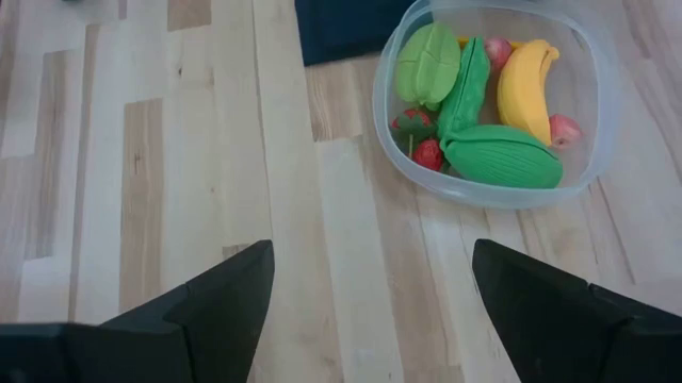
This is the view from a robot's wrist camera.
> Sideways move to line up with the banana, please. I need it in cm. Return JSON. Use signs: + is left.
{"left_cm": -12.9}
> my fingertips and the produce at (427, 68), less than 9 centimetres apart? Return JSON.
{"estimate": false}
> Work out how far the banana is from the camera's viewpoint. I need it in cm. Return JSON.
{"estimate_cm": 26.7}
